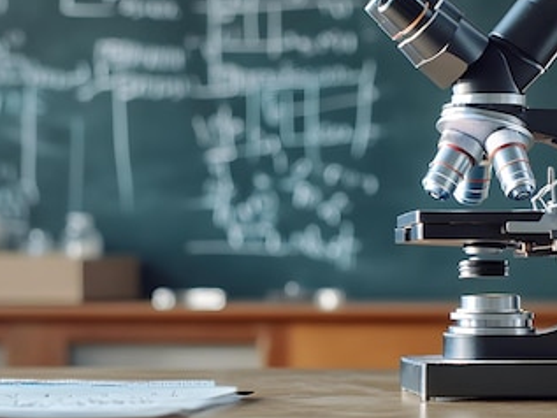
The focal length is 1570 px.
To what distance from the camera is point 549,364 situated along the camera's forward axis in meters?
1.37

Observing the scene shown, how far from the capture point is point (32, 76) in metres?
3.72

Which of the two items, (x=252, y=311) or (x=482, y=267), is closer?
(x=482, y=267)

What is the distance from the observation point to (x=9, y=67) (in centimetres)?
372

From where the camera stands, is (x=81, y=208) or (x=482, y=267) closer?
(x=482, y=267)

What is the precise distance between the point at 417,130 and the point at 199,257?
590mm

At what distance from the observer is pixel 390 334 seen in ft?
10.5

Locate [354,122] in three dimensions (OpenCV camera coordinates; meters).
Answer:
(0.18, -0.20, 3.64)

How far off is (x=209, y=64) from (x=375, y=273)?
0.62 m

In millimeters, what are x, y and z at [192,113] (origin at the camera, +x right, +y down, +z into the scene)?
(-202, -225, 3687)

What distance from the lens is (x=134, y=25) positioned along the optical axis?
12.1ft

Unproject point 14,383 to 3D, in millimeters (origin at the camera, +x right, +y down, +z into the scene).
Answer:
(-247, 164, 1481)

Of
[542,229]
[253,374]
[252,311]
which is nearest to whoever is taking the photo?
[542,229]

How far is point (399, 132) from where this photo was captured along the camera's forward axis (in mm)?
3631

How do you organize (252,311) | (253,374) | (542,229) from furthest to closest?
(252,311)
(253,374)
(542,229)

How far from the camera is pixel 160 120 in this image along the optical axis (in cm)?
369

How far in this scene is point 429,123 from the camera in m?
3.62

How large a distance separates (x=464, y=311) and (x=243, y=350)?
1849 millimetres

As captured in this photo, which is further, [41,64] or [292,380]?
[41,64]

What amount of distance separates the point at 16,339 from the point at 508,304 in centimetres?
202

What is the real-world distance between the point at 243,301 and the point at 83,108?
1.95 feet

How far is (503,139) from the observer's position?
4.50 ft

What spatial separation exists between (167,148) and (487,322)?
2344mm
